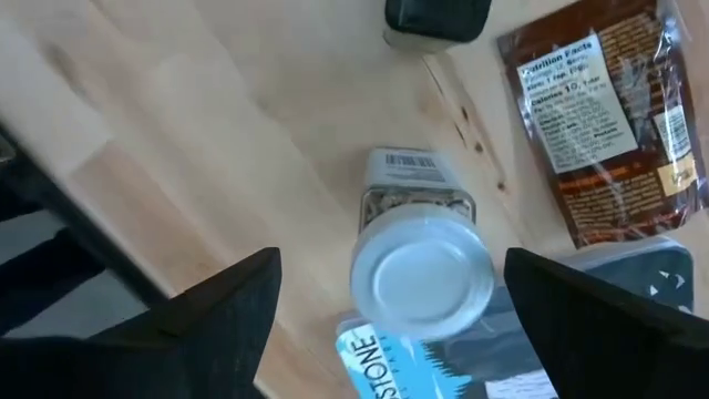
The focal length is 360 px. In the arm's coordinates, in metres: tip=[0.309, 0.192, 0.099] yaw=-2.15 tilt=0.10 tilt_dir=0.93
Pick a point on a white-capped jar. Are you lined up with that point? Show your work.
White-capped jar: at (421, 266)
Going straight down, the gripper lands at: (395, 262)
Gap right in the image ≈ 0.008 m
Gap up in the image ≈ -0.002 m
Image right, in the arm's axes = (cos(yaw), sin(yaw)) = (cos(-2.15), sin(-2.15)) = (-0.547, -0.837)
Image up, in the arm's axes = (-sin(yaw), cos(yaw)) = (0.837, -0.547)
Move = gap right × image right + gap up × image up = 0.008 × (-0.547, -0.837) + (-0.002) × (0.837, -0.547) = (-0.006, -0.006) m
Target = tip + move = (0.309, 0.192) + (-0.006, -0.006) = (0.303, 0.186) m
Length of the move = √((-0.006)² + (-0.006)²) = 0.008 m
Lined up (within 0.02 m)? 0.008 < 0.02, so yes
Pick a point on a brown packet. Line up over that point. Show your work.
Brown packet: at (604, 111)
Going straight down, the gripper lands at: (395, 262)
Gap right in the image ≈ 0.110 m
Gap up in the image ≈ 0.035 m
Image right, in the arm's axes = (cos(yaw), sin(yaw)) = (cos(-2.15), sin(-2.15)) = (-0.547, -0.837)
Image up, in the arm's axes = (-sin(yaw), cos(yaw)) = (0.837, -0.547)
Move = gap right × image right + gap up × image up = 0.110 × (-0.547, -0.837) + 0.035 × (0.837, -0.547) = (-0.031, -0.111) m
Target = tip + move = (0.309, 0.192) + (-0.031, -0.111) = (0.278, 0.081) m
Length of the move = √((-0.031)² + (-0.111)²) = 0.115 m
Lined up before moving (within 0.02 m)? 0.115 ≥ 0.02, so no
